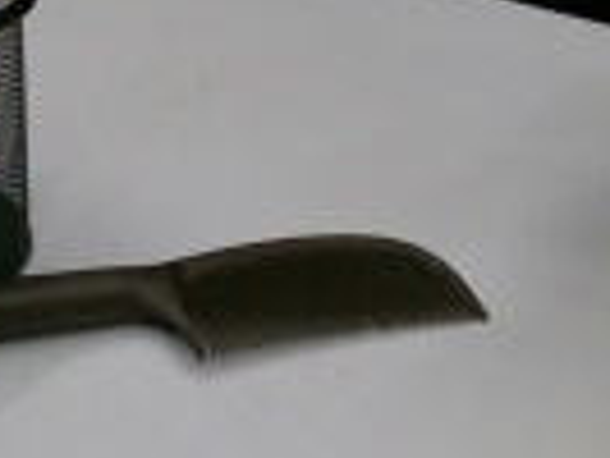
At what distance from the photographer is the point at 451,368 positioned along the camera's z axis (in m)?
0.327

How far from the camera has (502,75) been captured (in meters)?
0.539

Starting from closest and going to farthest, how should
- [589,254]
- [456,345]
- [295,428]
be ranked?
[295,428]
[456,345]
[589,254]

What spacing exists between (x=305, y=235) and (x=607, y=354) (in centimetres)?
10.7

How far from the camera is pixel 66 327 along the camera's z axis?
0.313 meters

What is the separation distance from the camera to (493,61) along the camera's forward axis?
55.0 cm

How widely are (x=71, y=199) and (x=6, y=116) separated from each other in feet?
0.278

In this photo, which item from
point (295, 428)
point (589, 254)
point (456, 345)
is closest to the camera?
point (295, 428)

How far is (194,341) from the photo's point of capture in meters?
0.312

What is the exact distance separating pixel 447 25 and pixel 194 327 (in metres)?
0.336

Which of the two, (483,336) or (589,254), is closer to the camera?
(483,336)

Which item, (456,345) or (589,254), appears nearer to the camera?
(456,345)

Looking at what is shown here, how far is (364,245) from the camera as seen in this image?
1.213ft

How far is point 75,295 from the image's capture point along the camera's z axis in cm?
31.1

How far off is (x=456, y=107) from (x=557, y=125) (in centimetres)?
4.6

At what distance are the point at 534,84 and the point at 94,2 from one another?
0.247 meters

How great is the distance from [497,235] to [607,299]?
0.048 meters

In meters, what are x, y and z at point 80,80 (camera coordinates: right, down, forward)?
(-0.111, -0.074, 0.480)

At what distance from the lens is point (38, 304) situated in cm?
30.6

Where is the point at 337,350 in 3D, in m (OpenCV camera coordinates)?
(0.009, 0.039, 0.328)

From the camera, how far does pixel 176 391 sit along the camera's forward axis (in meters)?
0.300

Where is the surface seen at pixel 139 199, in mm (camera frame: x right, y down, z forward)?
(-66, -12, 392)

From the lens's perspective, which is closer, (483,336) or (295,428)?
(295,428)
